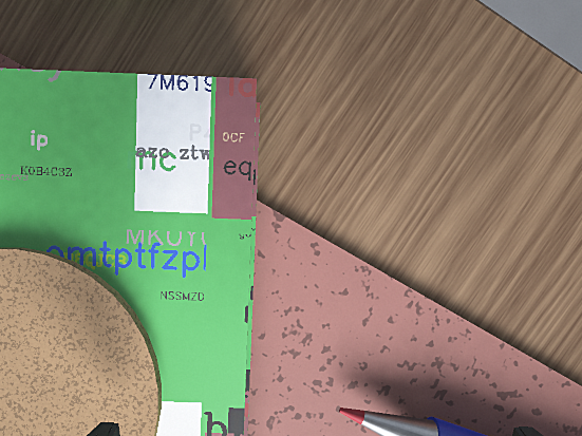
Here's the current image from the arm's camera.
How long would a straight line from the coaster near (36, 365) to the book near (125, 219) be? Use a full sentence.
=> The 3D distance between the coaster near (36, 365) and the book near (125, 219) comes to 4.8 centimetres.
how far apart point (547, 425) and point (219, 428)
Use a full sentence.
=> Measured in 3D, the distance from point (547, 425) to point (219, 428) is 12.2 centimetres.
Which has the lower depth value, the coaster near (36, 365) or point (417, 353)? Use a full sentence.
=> Of the two, the coaster near (36, 365) and point (417, 353), the one nearest the camera is the coaster near (36, 365).
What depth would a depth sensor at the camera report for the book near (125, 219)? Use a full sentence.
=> From the lens, the book near (125, 219) is about 12.5 centimetres away.
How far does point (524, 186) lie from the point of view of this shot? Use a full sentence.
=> The image puts point (524, 186) at a depth of 16.3 centimetres.
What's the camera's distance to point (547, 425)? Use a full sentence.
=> In camera coordinates, point (547, 425) has a depth of 16.4 centimetres.
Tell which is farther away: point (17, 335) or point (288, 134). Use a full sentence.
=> Checking point (17, 335) against point (288, 134), the farther from the camera turns out to be point (288, 134).
